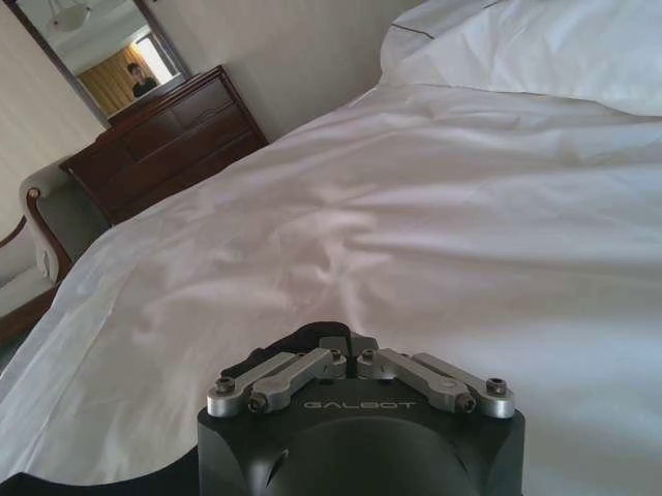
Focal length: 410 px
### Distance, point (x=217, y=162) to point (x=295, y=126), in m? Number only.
0.725

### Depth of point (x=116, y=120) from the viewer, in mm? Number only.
2766

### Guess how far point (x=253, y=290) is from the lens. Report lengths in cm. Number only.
50.7

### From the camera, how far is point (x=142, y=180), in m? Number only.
2.542

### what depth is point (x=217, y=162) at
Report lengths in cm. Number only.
258.7

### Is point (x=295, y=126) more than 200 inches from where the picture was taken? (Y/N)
N

